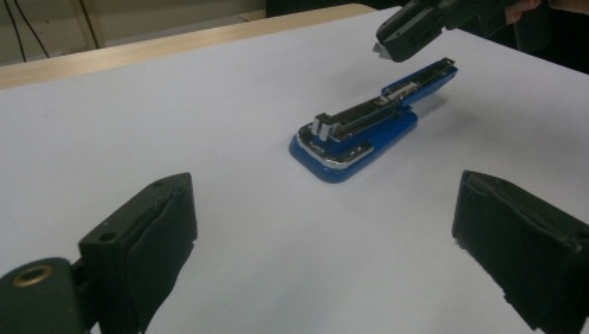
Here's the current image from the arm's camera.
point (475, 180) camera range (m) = 0.09
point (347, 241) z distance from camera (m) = 0.20
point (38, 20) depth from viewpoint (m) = 1.07
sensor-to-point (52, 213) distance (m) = 0.19
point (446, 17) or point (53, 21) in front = point (446, 17)
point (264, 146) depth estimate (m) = 0.26
